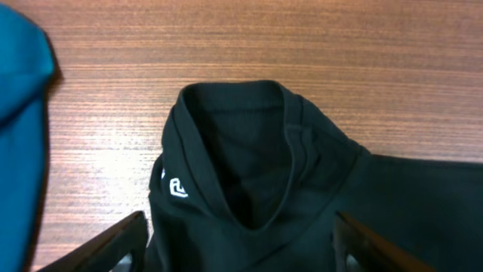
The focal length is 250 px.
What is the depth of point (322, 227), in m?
0.168
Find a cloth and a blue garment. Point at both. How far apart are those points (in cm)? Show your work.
Cloth: at (260, 168), depth: about 17.7 cm
Blue garment: at (26, 55), depth: about 19.2 cm
Offset in the image plane: about 20.4 cm
Depth offset = 19.2 - 17.7 = 1.5 cm
Straight-line distance = sqrt(offset in the image plane^2 + depth offset^2) = sqrt(20.4^2 + 1.5^2) = 20.5 cm
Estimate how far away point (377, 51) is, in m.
0.201
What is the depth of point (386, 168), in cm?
17.7
